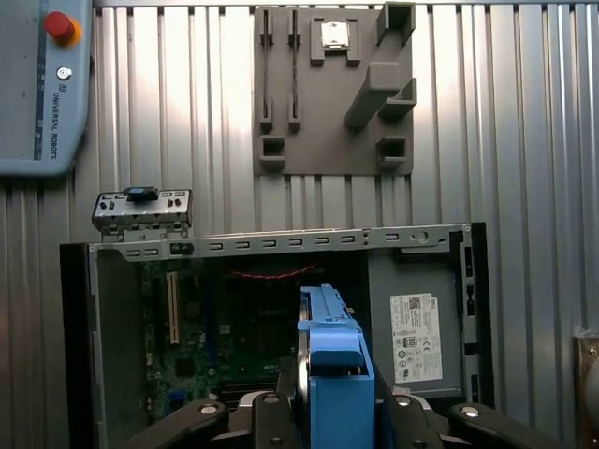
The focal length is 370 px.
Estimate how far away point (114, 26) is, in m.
0.48
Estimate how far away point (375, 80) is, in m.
0.34
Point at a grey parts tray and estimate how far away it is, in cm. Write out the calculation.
Position in the image: (335, 84)
Edges: (255, 88), (415, 88)
Size in the image = 415 - 255 = 160 px
Real size ≈ 20.1 cm
Depth = focal length · real size / size in the image = 370 · 20.1 / 160 = 46.5 cm
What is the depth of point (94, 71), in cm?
47.7
